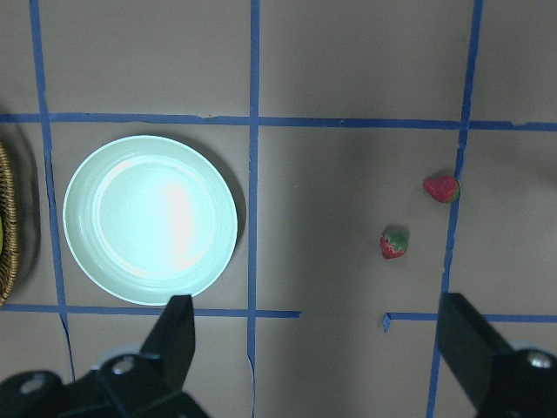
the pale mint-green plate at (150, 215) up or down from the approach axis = down
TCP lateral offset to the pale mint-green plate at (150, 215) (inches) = left: 7.0
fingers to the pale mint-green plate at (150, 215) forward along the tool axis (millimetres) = 317
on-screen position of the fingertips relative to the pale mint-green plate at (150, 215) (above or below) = below
